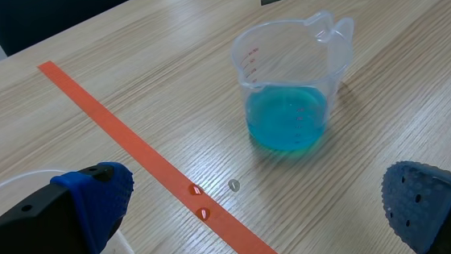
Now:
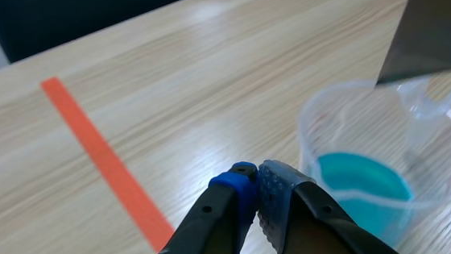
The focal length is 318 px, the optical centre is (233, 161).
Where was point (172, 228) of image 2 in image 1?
[156, 151]
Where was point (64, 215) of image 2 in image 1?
[71, 153]
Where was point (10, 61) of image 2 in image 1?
[8, 54]
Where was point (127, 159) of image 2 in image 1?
[116, 111]
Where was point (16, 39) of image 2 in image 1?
[12, 34]
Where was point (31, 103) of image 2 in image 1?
[34, 81]
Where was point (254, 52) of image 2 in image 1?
[215, 23]
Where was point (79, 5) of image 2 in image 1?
[63, 1]
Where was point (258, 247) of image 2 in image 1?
[220, 155]
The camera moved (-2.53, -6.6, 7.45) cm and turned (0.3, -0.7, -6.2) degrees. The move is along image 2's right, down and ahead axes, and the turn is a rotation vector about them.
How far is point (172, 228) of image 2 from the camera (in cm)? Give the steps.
Same point in image 1: (156, 151)
Lens distortion: small
Without the rotation = (156, 151) rotated by (-0.3, 0.7, 6.2) degrees = (162, 145)
Disparity in y = 145 - 228 = -83 px
Pixels from centre = 145 - 161 = -16 px
Depth = (focal length * move down - pixels from centre * move ahead) / disparity = (318 * (-6.6) - (-16) * 7.45) / (-83) = (-2098.8 - (-119.2)) / (-83) = -1979.6 / (-83) = 23.9 cm
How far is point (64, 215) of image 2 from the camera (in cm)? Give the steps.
Same point in image 1: (71, 153)
Lens distortion: small
Without the rotation = (71, 153) rotated by (-0.3, 0.7, 6.2) degrees = (78, 138)
Disparity in y = 138 - 215 = -77 px
Pixels from centre = 138 - 161 = -23 px
Depth = (focal length * move down - pixels from centre * move ahead) / disparity = (318 * (-6.6) - (-23) * 7.45) / (-77) = (-2098.8 - (-171.35)) / (-77) = -1927.45 / (-77) = 25.0 cm
